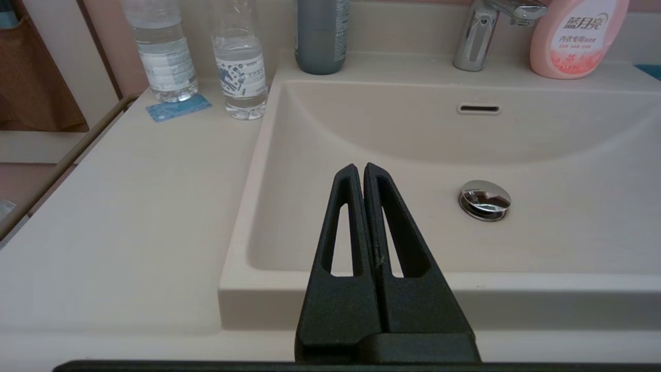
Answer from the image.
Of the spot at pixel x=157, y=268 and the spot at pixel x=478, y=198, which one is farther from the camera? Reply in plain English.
Probably the spot at pixel x=478, y=198.
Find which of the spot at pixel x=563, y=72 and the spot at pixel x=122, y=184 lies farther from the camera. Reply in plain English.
The spot at pixel x=563, y=72 is farther.
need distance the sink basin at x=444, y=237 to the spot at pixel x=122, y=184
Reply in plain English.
Around 14.9 inches, point to point.
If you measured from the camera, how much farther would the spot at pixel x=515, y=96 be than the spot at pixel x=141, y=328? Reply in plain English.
My estimate is 8.8 inches.
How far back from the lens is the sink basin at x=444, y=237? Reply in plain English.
That's 16.3 inches.
